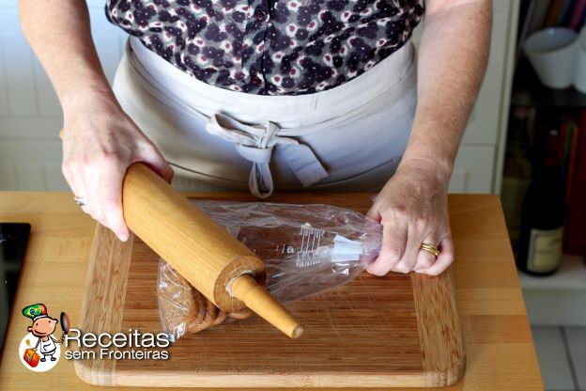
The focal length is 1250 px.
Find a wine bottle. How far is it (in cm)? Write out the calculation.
Location: (544, 212)
Opposite edges: (536, 274), (553, 130)
Size in the image = sqrt((553 - 536)**2 + (274 - 130)**2) = 145 px
Physical size ~ 26.5 cm
Depth = focal length * physical size / size in the image = 1250 * 26.5 / 145 = 228.4 cm
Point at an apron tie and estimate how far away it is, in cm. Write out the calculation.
Location: (263, 152)
Opposite edges: (208, 120), (320, 179)
Size in the image = sqrt((320 - 208)**2 + (179 - 120)**2) = 127 px
Physical size ~ 15.3 cm
Depth = focal length * physical size / size in the image = 1250 * 15.3 / 127 = 150.6 cm
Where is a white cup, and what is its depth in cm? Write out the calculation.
Location: (553, 55)
Opposite edges: (547, 28), (561, 87)
Size in the image = sqrt((561 - 547)**2 + (87 - 28)**2) = 61 px
Physical size ~ 10.9 cm
Depth = focal length * physical size / size in the image = 1250 * 10.9 / 61 = 223.4 cm
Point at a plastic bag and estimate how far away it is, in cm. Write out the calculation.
Location: (283, 253)
Opposite edges: (159, 296), (375, 223)
Size in the image = sqrt((375 - 159)**2 + (296 - 223)**2) = 228 px
Physical size ~ 24.6 cm
Depth = focal length * physical size / size in the image = 1250 * 24.6 / 228 = 134.9 cm
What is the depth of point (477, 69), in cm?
146.9
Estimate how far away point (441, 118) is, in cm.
142.3
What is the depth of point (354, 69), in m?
1.485
